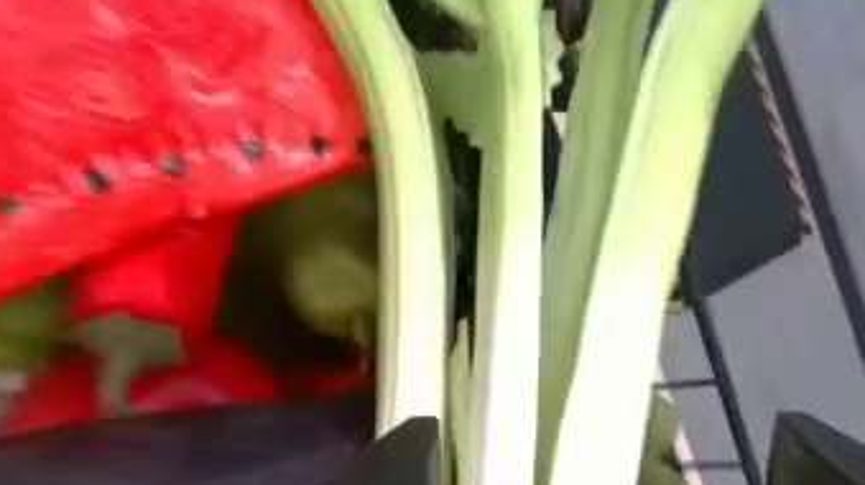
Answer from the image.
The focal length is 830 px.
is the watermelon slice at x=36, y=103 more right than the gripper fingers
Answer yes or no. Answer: no
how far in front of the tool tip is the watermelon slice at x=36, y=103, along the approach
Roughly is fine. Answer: 8 centimetres
